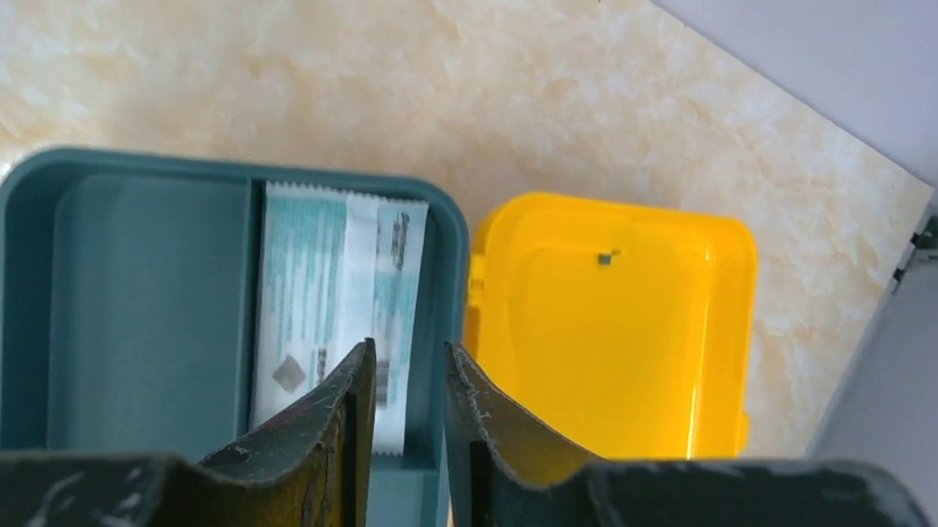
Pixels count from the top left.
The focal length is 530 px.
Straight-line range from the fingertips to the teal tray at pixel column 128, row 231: one hundred twenty-four millimetres.
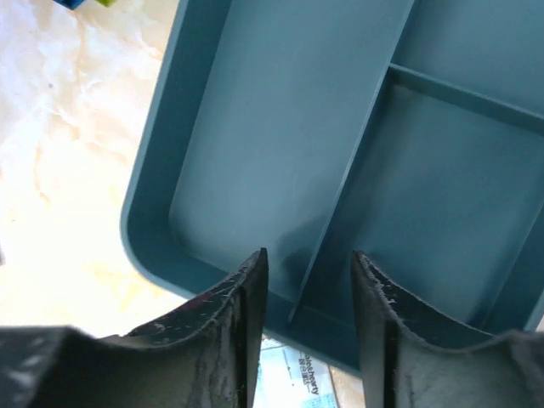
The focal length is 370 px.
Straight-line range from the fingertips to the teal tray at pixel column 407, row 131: sixty-four millimetres.
